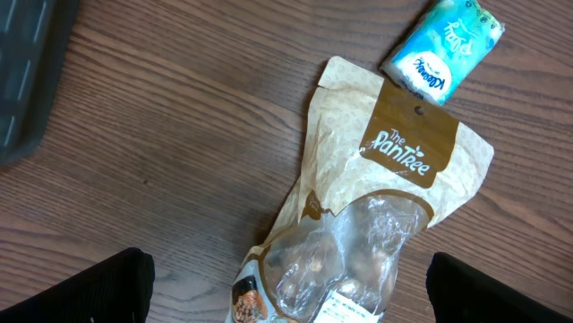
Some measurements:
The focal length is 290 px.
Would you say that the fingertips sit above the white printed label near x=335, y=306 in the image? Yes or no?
Yes.
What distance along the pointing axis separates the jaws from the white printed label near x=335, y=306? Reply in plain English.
Counting only the direction the gripper points, the white printed label near x=335, y=306 is ahead of the jaw tips by 75mm.
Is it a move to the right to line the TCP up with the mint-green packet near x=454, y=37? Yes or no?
Yes.
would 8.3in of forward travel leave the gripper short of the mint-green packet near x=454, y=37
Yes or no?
No.
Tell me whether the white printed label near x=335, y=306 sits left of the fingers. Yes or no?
No.
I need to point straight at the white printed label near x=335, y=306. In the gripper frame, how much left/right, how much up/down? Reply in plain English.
In gripper coordinates, pointing the fingers straight at the white printed label near x=335, y=306 calls for a shift of 36mm to the right and 118mm down.
